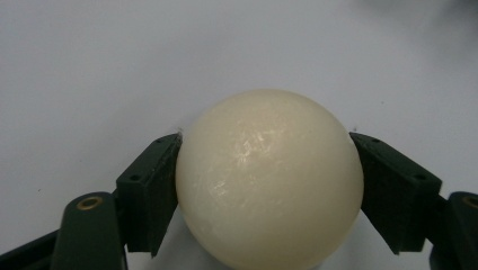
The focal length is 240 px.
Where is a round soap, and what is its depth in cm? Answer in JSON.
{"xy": [270, 177], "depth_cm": 7.0}
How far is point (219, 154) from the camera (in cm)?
7.5
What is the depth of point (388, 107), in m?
0.129
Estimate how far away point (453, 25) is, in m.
0.154
